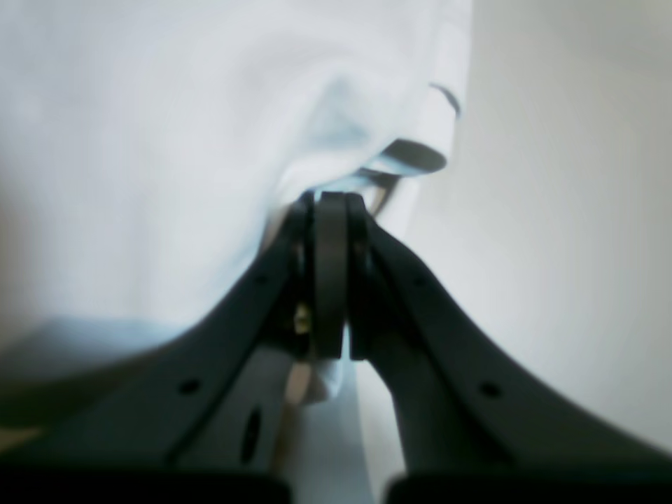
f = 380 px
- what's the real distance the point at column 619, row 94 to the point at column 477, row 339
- 16.0 centimeters
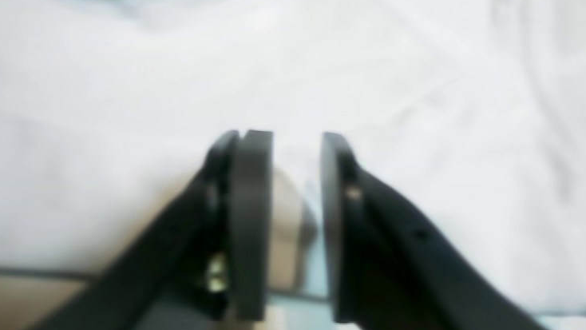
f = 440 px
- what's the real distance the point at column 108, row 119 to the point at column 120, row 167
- 2.0 centimeters
